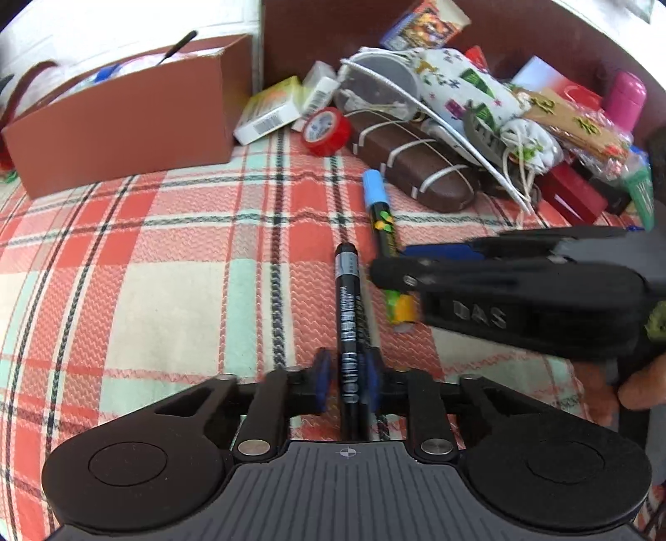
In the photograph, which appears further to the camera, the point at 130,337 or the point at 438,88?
the point at 438,88

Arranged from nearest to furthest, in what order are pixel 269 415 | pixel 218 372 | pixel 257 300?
1. pixel 269 415
2. pixel 218 372
3. pixel 257 300

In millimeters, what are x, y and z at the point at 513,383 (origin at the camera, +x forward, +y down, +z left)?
(162, 61, -101)

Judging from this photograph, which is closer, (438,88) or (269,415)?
(269,415)

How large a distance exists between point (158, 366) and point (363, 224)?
16.8 cm

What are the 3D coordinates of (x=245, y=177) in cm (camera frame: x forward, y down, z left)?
(24.8, -9.1, 8.6)

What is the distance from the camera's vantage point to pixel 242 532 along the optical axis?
0.035 meters

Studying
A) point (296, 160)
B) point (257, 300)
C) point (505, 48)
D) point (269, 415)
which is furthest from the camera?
point (505, 48)

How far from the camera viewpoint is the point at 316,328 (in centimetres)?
17.6

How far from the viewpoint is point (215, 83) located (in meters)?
0.196

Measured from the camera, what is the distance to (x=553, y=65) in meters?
0.307

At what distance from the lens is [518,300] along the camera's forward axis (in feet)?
0.288

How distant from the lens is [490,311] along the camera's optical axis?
9.9 centimetres

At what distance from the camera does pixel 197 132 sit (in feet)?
0.746

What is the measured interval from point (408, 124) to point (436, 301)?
21.8 centimetres

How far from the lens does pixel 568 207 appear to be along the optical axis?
0.269 meters

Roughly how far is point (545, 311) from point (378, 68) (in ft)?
0.975

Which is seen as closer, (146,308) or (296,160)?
(146,308)

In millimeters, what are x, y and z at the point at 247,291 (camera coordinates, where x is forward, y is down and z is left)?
(185, 6, 60)

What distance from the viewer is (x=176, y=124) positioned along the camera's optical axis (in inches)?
8.47

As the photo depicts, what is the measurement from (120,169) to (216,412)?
29.0 cm

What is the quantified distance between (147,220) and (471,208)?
27.1cm

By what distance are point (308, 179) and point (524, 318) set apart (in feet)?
0.684
